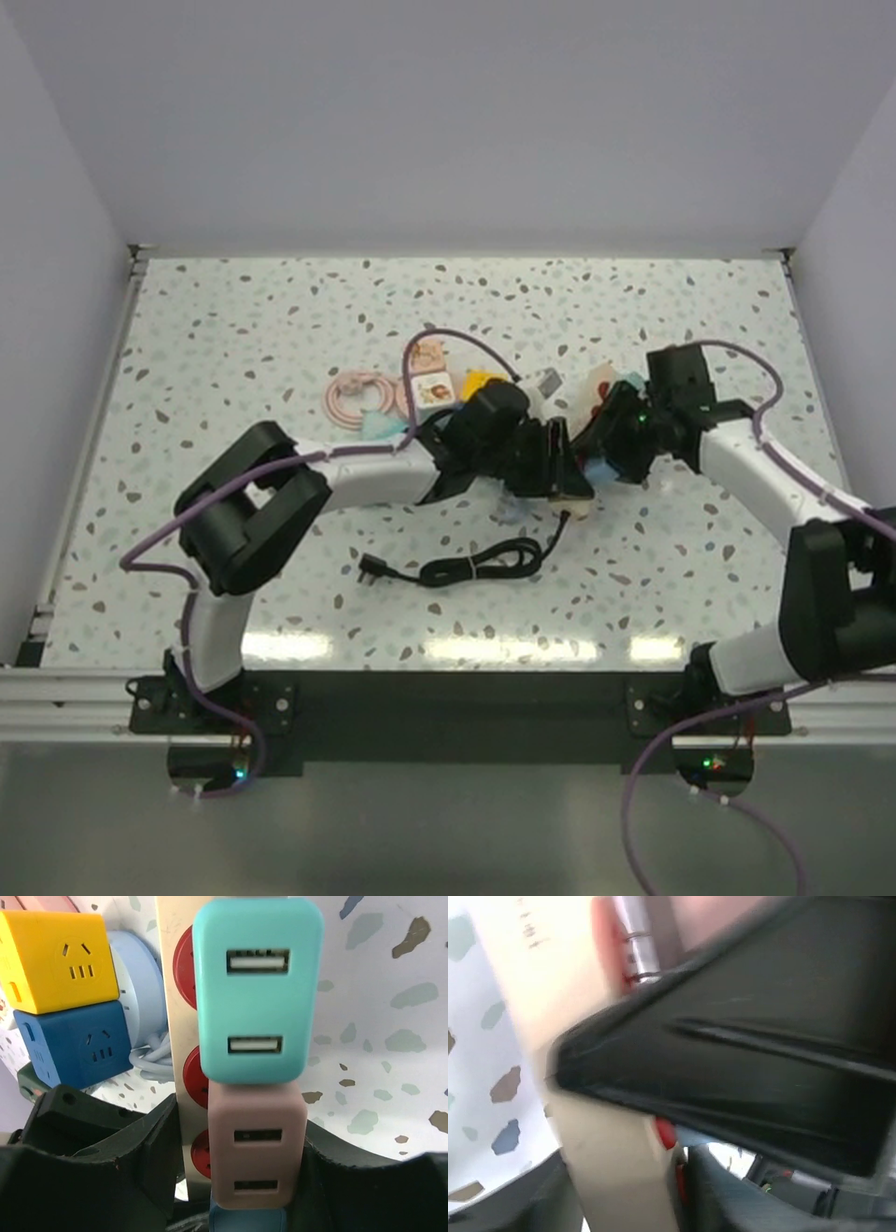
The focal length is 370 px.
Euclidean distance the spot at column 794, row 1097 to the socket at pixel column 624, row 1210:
58mm
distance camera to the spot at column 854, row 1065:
76mm
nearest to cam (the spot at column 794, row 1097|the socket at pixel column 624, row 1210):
the spot at column 794, row 1097
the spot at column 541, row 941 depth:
91mm
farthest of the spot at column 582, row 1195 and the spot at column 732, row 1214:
the spot at column 582, row 1195
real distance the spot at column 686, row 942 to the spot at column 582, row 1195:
79mm
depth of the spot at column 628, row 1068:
89mm
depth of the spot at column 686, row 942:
106mm
